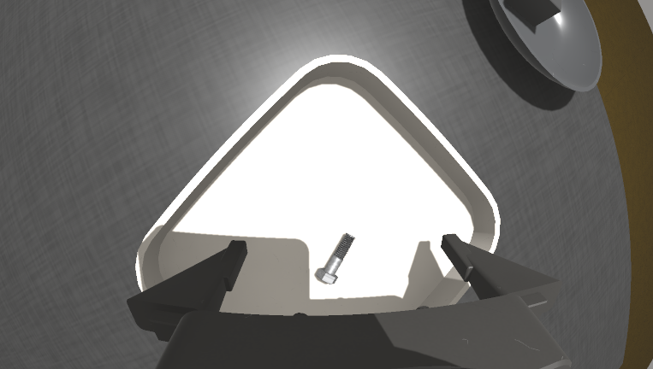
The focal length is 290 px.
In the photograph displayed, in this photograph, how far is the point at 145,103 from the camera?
0.14m

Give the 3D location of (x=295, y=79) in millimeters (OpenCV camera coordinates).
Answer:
(-14, -47, 124)

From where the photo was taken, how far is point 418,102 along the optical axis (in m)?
0.16

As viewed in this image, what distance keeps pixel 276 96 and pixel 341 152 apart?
0.146 ft

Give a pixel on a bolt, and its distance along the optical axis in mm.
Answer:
[335,260], 140 mm

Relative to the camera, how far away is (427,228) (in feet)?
0.51

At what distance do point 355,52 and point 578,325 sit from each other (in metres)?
0.31

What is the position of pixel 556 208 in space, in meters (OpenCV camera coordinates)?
(0.176, 0.020, 0.176)

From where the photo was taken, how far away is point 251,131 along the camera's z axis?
0.13m

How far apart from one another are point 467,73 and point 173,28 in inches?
7.12

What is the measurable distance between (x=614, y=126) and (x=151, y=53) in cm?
239.6

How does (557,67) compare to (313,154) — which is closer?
(313,154)

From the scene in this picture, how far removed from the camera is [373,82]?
5.38 inches

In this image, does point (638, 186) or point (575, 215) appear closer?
point (575, 215)

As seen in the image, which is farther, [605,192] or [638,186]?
[638,186]

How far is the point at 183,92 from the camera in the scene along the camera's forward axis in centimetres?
13.8

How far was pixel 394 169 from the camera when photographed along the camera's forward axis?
0.15 m

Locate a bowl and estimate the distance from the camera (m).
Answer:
[554,37], 0.174 m

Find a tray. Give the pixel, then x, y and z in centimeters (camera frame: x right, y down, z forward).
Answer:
(323, 190), at (-0.1, 0.3, 14.7)

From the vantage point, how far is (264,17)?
0.472ft
